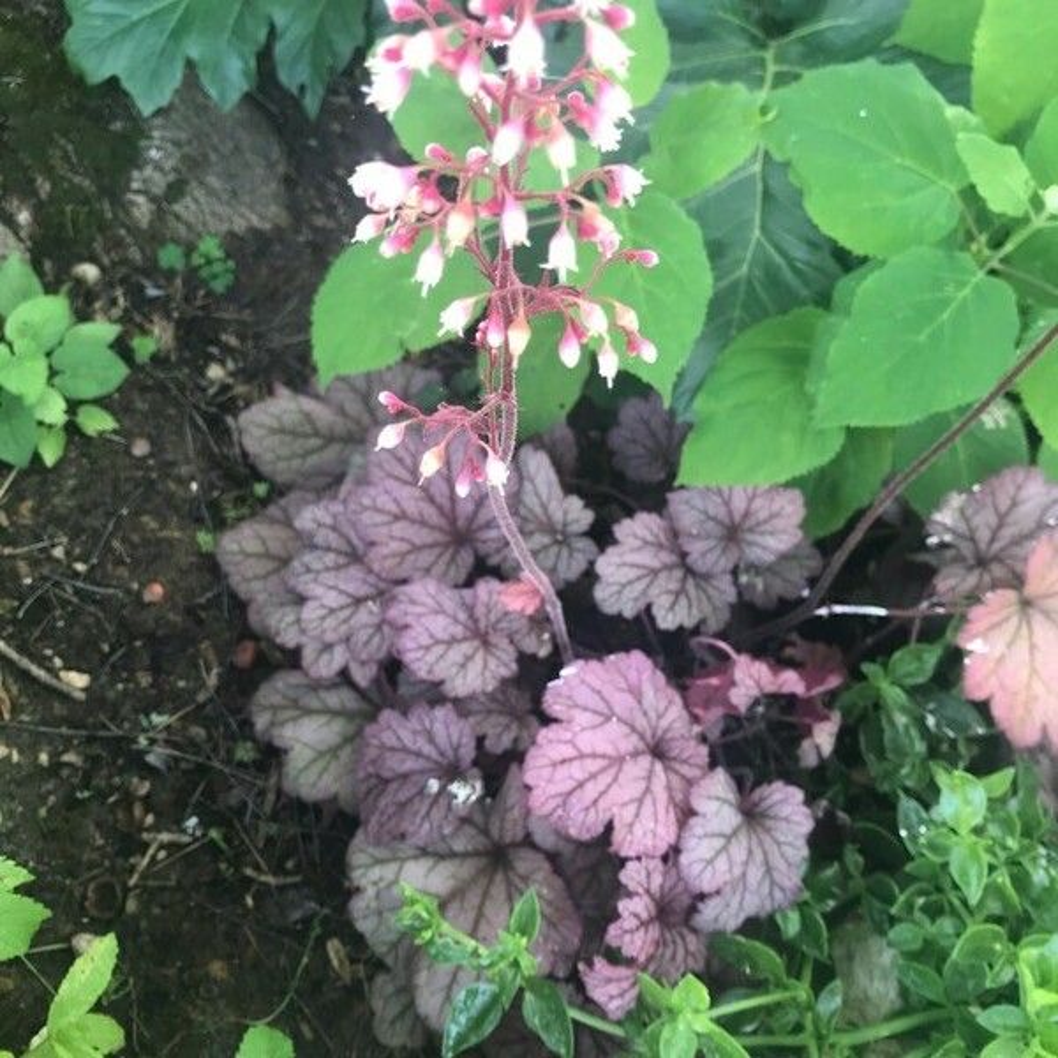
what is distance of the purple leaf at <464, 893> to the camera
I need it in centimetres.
About 73 centimetres.
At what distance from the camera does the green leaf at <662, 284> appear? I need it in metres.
About 0.69 metres.
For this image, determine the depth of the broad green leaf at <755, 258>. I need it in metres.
About 0.78 metres.
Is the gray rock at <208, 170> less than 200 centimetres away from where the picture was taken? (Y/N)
Y.
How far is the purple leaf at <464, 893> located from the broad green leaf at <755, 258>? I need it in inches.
About 12 inches.
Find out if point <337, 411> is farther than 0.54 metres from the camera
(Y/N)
Y.
